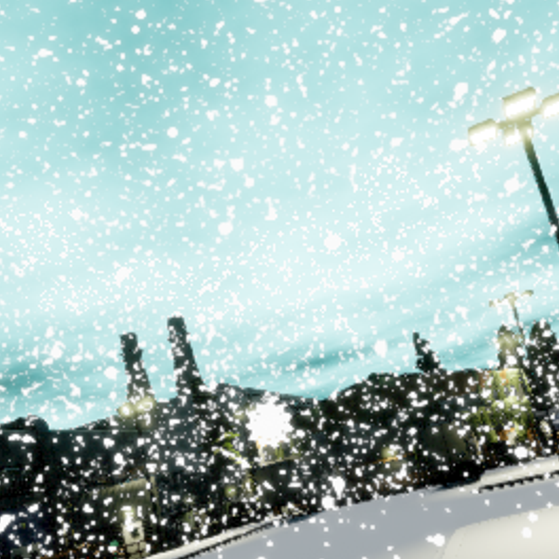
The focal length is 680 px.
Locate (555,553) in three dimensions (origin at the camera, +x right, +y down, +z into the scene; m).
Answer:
(5.24, 5.33, 12.71)

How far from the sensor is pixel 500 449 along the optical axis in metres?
50.2

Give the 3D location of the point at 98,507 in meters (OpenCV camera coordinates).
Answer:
(-12.46, 15.80, 44.11)

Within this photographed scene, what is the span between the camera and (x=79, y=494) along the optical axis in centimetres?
4446

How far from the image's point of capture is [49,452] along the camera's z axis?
1765 inches

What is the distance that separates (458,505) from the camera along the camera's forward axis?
30.3m

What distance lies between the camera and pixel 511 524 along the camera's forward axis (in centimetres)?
1815

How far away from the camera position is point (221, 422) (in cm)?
6360

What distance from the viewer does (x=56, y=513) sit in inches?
1711

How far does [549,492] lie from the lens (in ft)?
87.6

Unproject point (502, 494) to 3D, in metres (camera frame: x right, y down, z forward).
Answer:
(10.07, 10.00, 30.43)

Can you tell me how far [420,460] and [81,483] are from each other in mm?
28789

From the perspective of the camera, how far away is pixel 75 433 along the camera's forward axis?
1982 inches

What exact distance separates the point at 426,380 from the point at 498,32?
51992mm
